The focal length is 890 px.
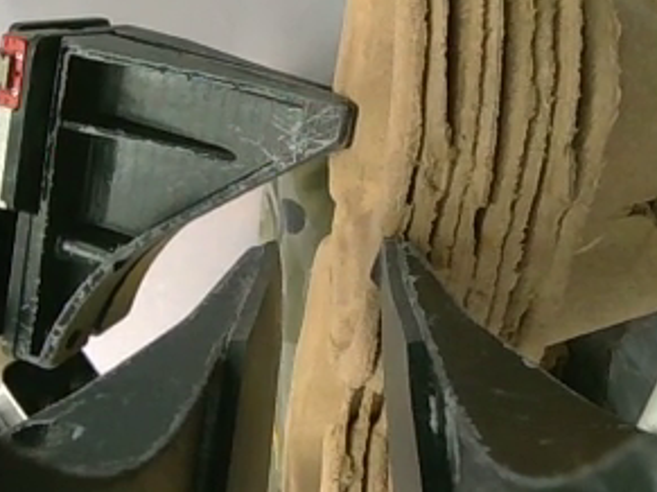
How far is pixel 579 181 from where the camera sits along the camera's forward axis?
148mm

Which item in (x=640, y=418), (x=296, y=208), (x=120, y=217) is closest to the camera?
(x=640, y=418)

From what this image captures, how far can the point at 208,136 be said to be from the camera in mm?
242

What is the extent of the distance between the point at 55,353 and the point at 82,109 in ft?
0.253

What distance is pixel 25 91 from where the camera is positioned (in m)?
0.233

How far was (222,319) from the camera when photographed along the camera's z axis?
0.111 m

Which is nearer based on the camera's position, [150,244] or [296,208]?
[150,244]

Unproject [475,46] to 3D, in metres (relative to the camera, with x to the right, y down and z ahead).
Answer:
(0.023, -0.032, 0.138)

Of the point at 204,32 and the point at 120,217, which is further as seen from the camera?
the point at 204,32

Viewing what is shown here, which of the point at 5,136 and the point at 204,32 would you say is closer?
the point at 5,136

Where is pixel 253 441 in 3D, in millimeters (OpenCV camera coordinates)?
(-10, 27, 127)

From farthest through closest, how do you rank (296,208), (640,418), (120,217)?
1. (296,208)
2. (120,217)
3. (640,418)

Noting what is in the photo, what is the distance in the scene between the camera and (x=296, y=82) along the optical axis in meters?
0.236

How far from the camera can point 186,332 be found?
10.5cm

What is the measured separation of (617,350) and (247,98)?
11.8cm

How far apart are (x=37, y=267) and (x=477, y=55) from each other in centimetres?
16.5

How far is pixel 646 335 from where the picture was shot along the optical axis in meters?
0.221

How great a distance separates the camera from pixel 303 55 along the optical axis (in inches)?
19.22

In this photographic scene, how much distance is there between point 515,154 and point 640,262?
51mm

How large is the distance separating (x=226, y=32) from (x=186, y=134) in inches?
9.46

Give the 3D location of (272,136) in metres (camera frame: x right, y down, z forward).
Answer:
(-0.015, -0.030, 0.238)

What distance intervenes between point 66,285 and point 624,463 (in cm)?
24.1

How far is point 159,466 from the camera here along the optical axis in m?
0.069
